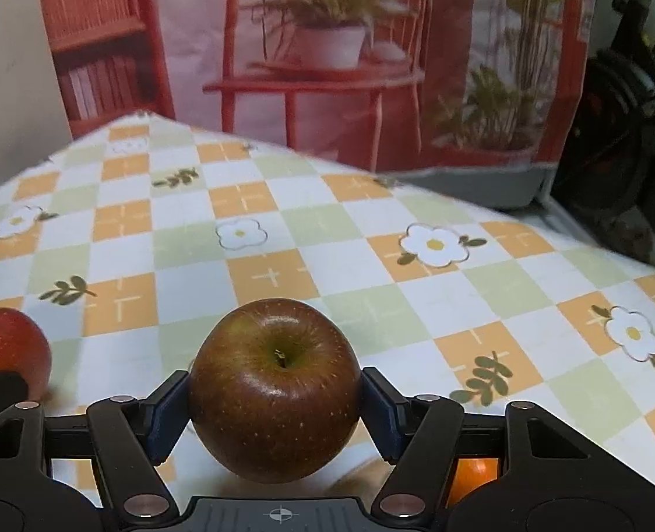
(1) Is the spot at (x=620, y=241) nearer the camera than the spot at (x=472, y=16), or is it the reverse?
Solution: The spot at (x=472, y=16), it seems.
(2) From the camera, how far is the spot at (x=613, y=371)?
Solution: Its depth is about 24.7 centimetres.
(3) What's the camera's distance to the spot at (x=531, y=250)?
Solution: 34.5 centimetres from the camera.
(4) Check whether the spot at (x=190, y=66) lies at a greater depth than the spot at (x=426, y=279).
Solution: yes
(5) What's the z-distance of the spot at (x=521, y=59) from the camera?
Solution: The camera is 88.5 centimetres from the spot at (x=521, y=59).
